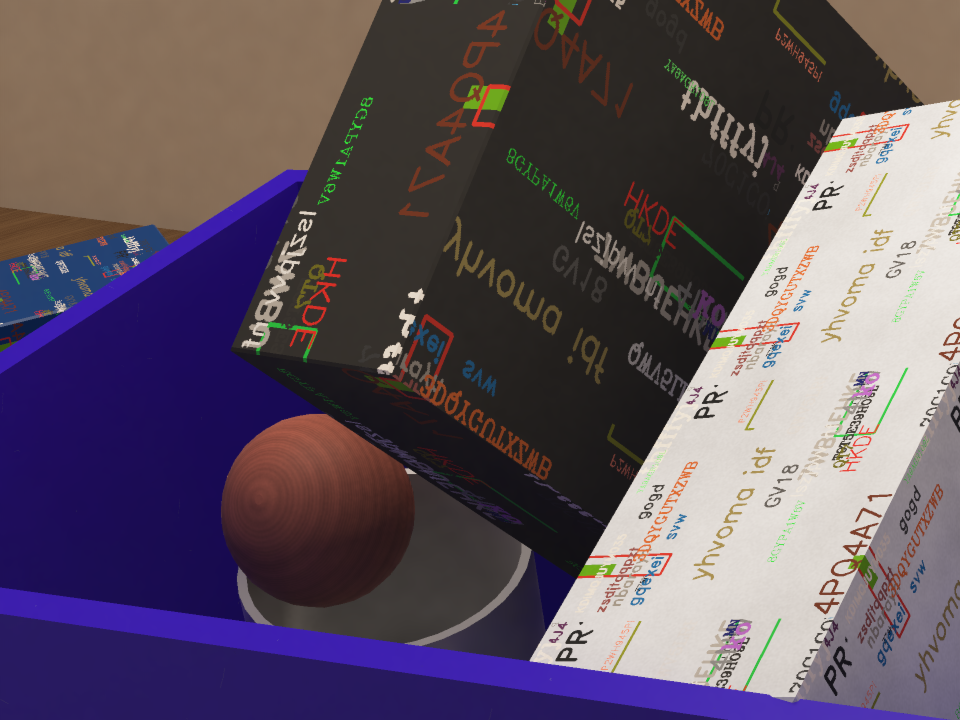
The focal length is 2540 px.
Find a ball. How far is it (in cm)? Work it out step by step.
Location: (316, 512)
Edges: (234, 462), (394, 568)
Span in pixels = sqrt((394 - 234)**2 + (568 - 462)**2) = 192 px
Physical span ~ 5.8 cm
Distance from the camera = focal length * physical span / span in pixels = 2540 * 5.8 / 192 = 76.7 cm
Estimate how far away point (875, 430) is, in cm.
56.5
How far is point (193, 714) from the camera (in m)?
0.582
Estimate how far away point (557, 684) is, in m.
0.531
